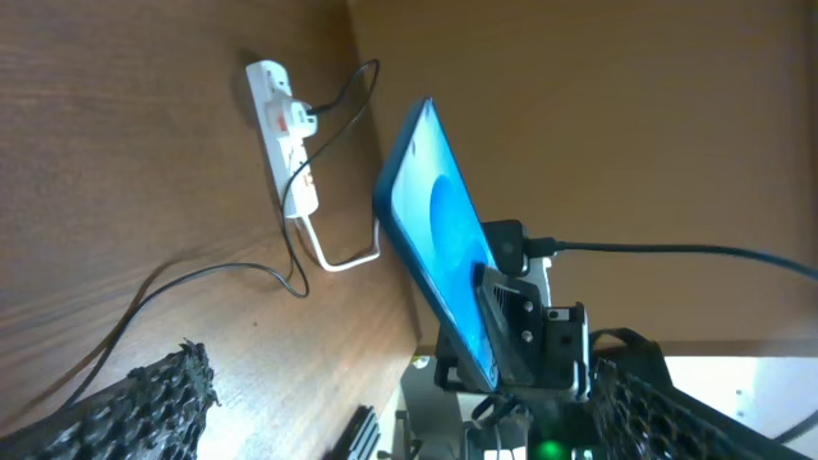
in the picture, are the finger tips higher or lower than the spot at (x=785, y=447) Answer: higher
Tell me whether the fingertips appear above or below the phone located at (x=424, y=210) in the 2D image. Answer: below
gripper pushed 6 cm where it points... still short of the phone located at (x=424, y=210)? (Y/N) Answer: Y
